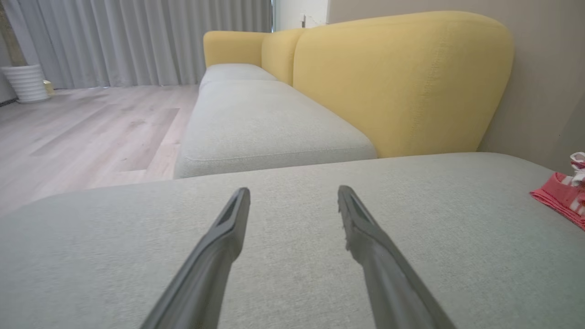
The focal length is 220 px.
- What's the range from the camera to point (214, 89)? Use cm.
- 113.2 centimetres.
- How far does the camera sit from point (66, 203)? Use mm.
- 319 millimetres.
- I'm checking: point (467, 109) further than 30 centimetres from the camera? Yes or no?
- Yes.
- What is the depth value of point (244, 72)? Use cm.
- 180.9 centimetres.
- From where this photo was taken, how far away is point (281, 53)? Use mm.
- 1656 millimetres.
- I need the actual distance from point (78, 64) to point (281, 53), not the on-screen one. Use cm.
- 304.9 centimetres.
